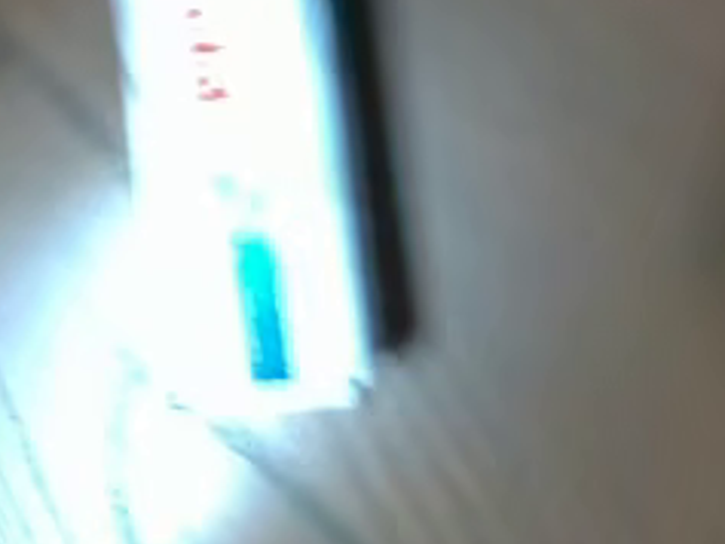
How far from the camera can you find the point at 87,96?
25.9 cm

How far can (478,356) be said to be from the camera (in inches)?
9.61

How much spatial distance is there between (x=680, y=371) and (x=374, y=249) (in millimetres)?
78

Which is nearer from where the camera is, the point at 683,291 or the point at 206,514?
the point at 683,291

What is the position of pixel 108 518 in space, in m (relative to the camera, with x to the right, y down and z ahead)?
(-0.070, 0.068, 0.282)

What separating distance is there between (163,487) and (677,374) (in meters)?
0.140

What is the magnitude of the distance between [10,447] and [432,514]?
4.82 inches

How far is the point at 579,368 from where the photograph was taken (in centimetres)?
23.7

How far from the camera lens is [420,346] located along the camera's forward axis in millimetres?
248

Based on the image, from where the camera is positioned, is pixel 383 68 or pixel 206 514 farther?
pixel 206 514

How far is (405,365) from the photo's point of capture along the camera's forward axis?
25.0 cm

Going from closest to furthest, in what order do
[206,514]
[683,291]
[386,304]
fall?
[683,291], [386,304], [206,514]

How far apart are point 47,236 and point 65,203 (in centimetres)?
1.1

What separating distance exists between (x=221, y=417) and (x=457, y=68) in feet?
0.362

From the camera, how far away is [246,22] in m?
0.217

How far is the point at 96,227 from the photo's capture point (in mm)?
266

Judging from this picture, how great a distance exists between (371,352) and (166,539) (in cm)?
8.2

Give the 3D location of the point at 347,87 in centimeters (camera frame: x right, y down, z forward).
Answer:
(-0.3, -4.5, 24.1)

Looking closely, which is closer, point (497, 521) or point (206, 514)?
point (497, 521)

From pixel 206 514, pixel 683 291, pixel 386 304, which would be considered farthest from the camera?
pixel 206 514

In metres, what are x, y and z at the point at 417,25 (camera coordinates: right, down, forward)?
(0.013, -0.058, 0.232)

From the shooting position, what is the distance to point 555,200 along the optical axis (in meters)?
0.231

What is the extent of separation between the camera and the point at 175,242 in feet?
0.759
